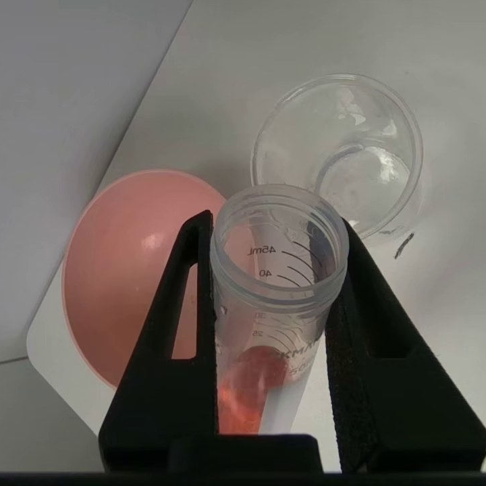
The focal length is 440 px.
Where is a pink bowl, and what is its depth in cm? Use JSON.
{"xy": [136, 214], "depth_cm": 32.0}
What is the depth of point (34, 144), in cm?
32.1
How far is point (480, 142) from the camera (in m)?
0.274
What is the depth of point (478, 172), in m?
0.273
